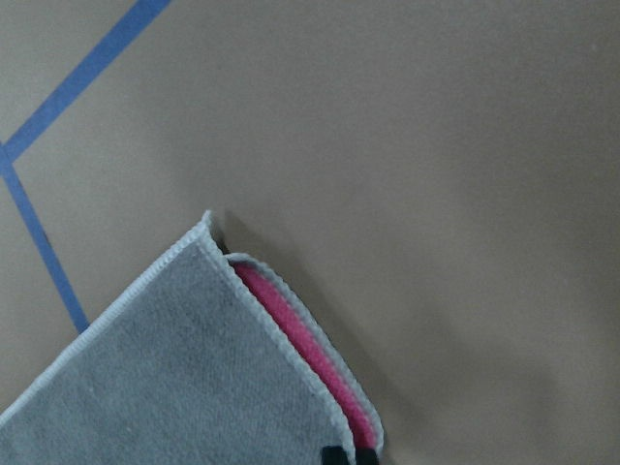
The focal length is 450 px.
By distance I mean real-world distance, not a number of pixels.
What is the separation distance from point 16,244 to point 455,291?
8.45 inches

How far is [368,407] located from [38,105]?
0.195 metres

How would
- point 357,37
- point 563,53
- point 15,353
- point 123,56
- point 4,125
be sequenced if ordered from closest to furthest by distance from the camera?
point 563,53, point 357,37, point 123,56, point 4,125, point 15,353

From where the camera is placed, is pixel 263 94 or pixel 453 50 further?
pixel 263 94

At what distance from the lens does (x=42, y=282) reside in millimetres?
225

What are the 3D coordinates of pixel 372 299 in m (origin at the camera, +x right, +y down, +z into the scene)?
(0.022, 0.024, 0.157)

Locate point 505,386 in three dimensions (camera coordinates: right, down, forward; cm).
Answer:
(6.3, 5.0, 14.4)

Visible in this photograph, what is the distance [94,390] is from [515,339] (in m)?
0.188

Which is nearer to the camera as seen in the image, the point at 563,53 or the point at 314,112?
the point at 563,53

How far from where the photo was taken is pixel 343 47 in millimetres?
146

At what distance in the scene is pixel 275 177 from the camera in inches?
6.44

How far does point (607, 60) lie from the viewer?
0.118 m

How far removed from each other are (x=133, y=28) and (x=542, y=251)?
0.170 m

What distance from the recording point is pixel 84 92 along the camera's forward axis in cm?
19.3

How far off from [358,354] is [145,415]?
10.7 centimetres

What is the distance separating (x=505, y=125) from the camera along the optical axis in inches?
5.16

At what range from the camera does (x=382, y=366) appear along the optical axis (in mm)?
160

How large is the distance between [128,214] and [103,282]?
0.125 ft

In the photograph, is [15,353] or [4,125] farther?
[15,353]

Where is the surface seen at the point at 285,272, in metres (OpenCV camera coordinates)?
(-0.009, 0.016, 0.169)

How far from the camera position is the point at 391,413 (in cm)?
16.1

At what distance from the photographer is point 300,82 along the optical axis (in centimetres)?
15.4

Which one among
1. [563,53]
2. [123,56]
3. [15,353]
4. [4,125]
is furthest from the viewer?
[15,353]
